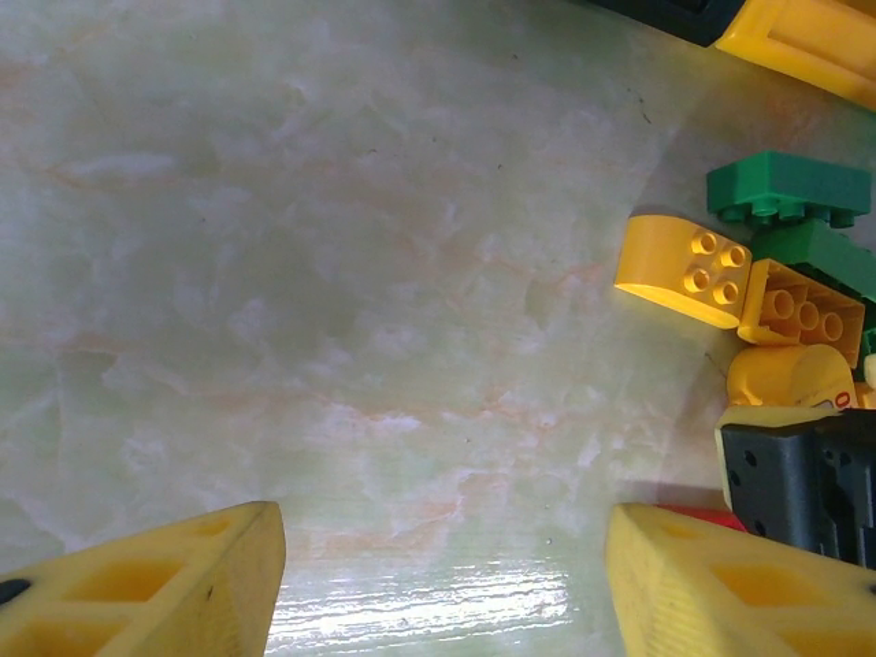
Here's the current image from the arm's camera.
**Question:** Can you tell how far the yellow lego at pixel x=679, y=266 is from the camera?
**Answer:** ~219 mm

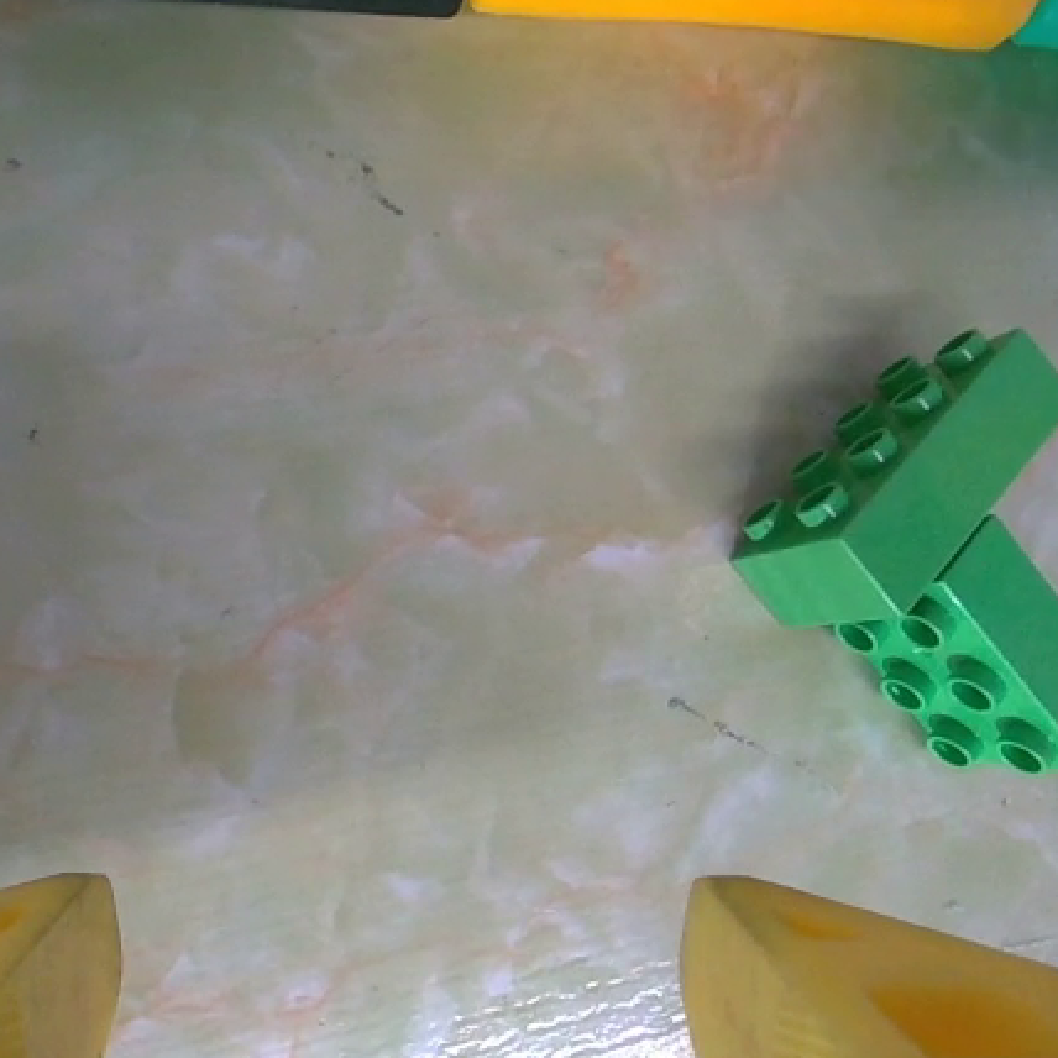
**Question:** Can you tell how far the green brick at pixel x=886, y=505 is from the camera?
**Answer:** ~171 mm

